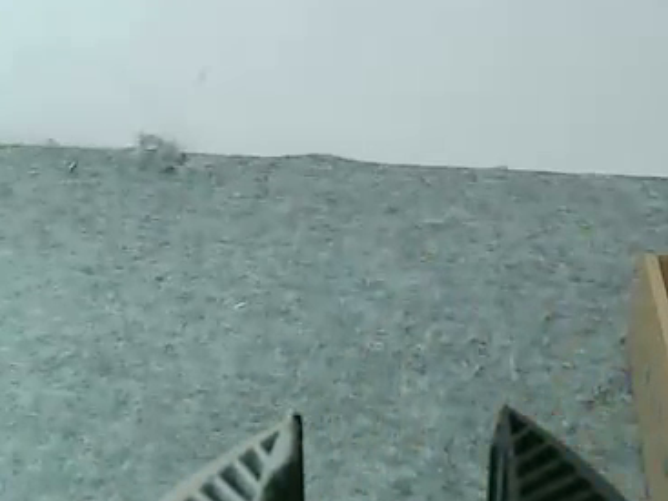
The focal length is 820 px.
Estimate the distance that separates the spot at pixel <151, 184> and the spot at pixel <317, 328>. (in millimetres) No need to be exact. approx. 171 mm
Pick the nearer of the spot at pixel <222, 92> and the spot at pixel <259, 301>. the spot at pixel <259, 301>
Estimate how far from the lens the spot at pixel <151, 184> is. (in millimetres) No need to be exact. approx. 495 mm
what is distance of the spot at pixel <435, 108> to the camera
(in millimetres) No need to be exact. approx. 481 mm
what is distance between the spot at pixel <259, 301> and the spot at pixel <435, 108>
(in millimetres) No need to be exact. approx. 167 mm
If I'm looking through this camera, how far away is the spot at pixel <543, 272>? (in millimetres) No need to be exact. approx. 407 mm
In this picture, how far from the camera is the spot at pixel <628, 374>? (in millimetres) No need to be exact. approx. 342 mm
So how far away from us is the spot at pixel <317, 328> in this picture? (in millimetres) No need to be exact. approx. 377 mm
